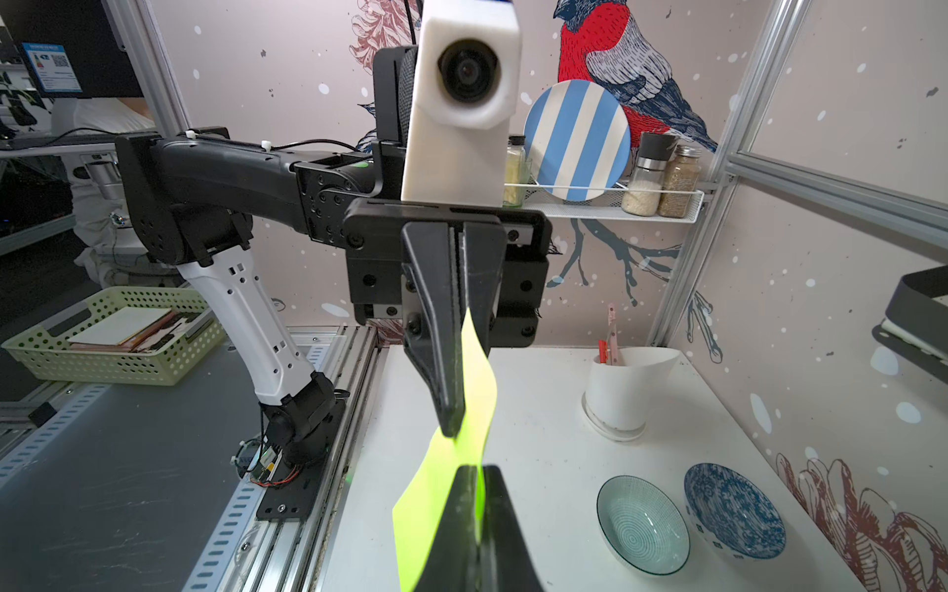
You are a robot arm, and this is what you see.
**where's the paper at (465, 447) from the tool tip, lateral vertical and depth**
Go 0.3 cm left, 0.8 cm up and 0.5 cm forward.

